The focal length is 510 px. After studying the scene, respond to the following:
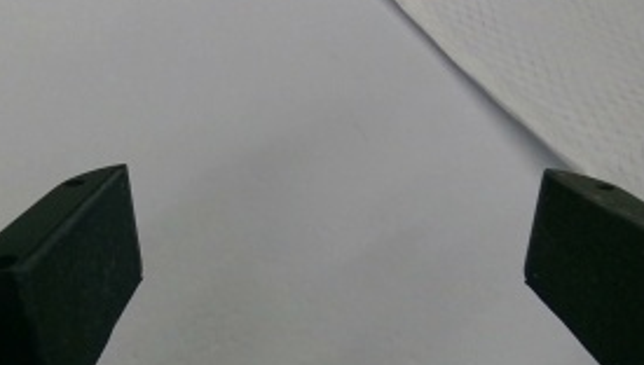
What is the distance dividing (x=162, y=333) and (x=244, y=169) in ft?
0.241

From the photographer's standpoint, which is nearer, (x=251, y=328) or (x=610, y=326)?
(x=610, y=326)

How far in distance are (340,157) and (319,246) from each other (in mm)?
43

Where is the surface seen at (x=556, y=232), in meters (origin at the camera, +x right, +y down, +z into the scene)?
(0.044, 0.010, 0.097)

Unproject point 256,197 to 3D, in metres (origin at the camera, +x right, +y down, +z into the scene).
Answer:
(-0.026, 0.006, 0.202)

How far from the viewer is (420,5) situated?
273 millimetres

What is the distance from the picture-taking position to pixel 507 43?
260 millimetres

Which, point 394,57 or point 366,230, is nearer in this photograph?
point 366,230

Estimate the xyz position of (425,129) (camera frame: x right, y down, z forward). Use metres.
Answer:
(0.045, -0.023, 0.226)

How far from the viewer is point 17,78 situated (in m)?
0.234

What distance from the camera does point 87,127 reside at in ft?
0.718

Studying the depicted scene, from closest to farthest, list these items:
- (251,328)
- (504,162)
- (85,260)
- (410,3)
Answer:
1. (85,260)
2. (251,328)
3. (504,162)
4. (410,3)

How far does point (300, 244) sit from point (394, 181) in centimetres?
4.8

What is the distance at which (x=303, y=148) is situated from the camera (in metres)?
0.217

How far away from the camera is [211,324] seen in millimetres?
171

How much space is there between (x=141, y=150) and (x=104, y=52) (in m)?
0.067

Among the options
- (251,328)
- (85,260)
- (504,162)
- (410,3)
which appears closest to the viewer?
(85,260)

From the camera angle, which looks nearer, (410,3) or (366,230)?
(366,230)

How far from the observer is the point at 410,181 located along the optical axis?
0.688 ft

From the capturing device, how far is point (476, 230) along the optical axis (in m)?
0.197

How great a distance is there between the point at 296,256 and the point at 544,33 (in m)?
0.176

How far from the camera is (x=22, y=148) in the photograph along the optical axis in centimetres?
21.1

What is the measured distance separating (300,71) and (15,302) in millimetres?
193
